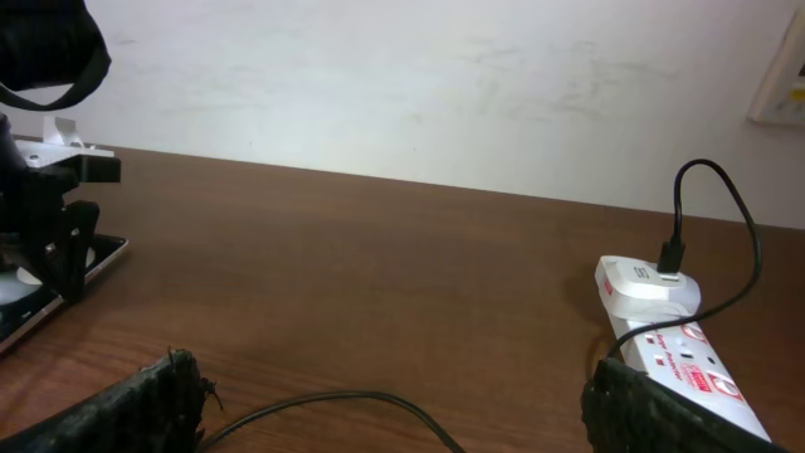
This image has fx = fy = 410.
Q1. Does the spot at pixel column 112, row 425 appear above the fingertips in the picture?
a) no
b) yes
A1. a)

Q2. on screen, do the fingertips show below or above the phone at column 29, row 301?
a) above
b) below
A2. b)

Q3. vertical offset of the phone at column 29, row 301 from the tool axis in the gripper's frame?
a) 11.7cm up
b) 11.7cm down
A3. b)

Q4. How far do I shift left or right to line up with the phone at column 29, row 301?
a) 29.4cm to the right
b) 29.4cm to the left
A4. b)

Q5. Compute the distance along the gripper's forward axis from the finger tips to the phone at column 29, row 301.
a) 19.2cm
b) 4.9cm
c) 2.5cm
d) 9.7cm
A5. a)

